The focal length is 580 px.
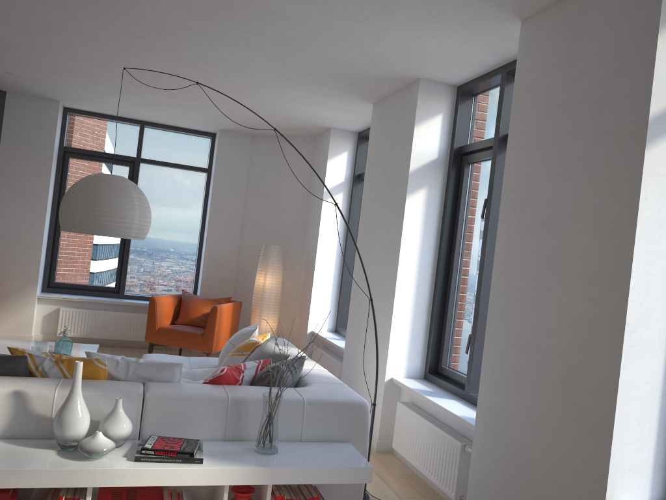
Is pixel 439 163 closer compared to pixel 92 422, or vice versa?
pixel 92 422

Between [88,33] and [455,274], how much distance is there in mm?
3439

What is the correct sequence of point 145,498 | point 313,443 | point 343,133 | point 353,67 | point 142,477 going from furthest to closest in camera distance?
point 343,133 > point 353,67 > point 313,443 > point 145,498 > point 142,477

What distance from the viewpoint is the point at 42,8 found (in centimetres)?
407

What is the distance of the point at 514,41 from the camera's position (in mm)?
3667

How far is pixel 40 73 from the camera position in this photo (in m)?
5.86

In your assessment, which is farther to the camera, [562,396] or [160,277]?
[160,277]

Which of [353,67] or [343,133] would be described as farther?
[343,133]

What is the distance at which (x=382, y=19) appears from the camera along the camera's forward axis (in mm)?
3567

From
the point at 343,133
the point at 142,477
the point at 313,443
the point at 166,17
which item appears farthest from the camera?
the point at 343,133

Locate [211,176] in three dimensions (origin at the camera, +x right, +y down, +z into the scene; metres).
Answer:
(-1.70, -1.02, 8.02)

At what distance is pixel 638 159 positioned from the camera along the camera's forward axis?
244cm

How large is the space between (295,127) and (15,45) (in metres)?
3.09

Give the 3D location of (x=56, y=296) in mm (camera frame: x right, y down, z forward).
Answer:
(-3452, 581, 7211)

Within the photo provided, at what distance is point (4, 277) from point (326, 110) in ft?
14.4

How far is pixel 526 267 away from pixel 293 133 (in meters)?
4.84

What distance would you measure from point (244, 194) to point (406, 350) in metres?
3.99

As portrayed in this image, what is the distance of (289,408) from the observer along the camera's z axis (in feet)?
10.2

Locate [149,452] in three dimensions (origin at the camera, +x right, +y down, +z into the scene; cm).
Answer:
(-83, 91, 260)

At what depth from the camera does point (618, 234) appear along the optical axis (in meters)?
2.50

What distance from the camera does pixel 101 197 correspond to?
12.3 ft

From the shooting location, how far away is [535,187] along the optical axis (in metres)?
3.07

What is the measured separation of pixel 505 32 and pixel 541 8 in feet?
1.28
